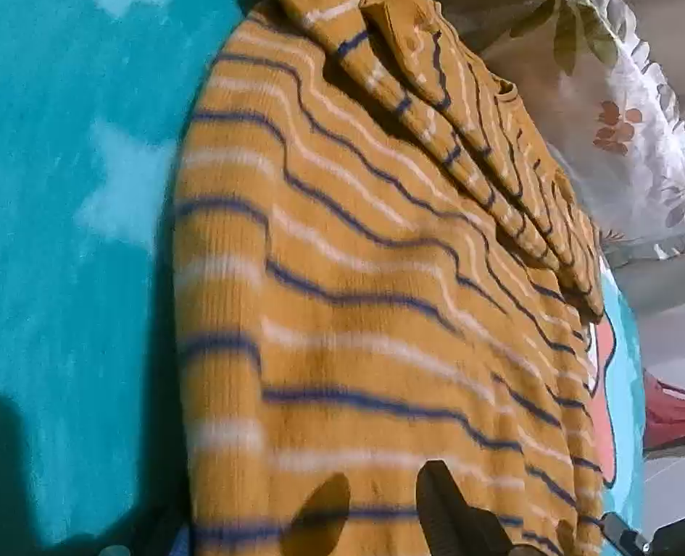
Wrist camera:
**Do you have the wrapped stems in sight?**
No.

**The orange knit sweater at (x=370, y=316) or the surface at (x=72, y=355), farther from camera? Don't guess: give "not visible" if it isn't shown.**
The orange knit sweater at (x=370, y=316).

